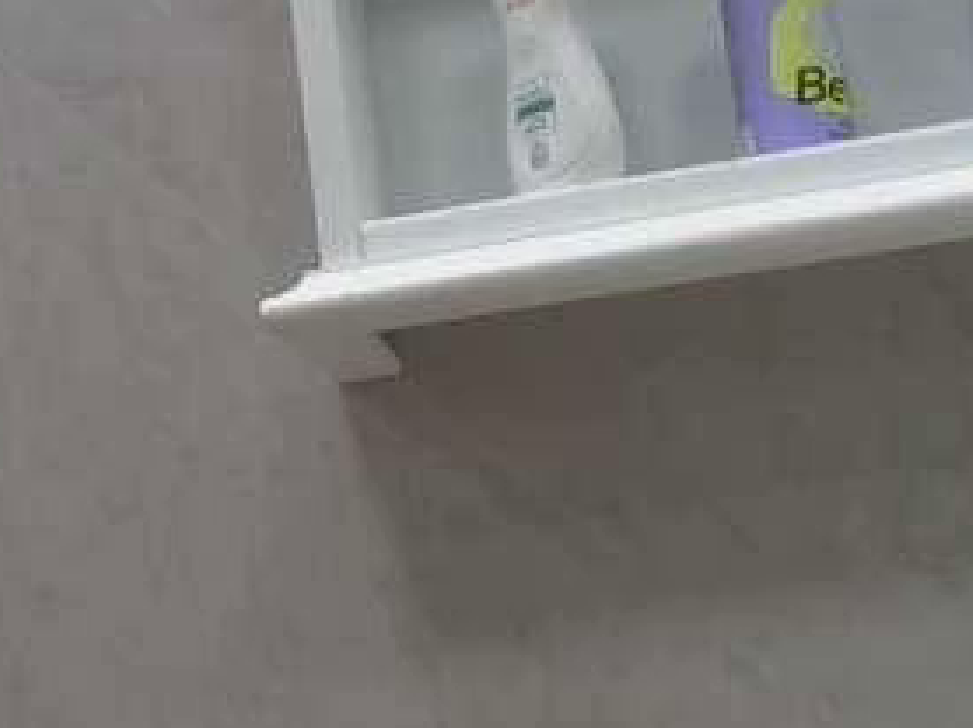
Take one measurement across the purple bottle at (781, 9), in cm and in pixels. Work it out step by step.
True span ≈ 4.0 cm
Opposite edges: (726, 18), (833, 1)
Span in the image = √((833 − 726)² + (18 − 1)²) = 108 px
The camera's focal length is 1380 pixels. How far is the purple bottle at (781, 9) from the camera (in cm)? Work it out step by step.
Distance from the camera = focal length × true span ÷ span in the image = 1380 × 4.0 ÷ 108 = 51.1 cm
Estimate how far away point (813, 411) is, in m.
0.587
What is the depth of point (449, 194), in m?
0.614
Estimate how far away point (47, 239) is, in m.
0.652
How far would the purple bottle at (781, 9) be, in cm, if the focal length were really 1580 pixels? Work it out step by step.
Distance from the camera = focal length × true span ÷ span in the image = 1580 × 4.0 ÷ 108 = 58.5 cm
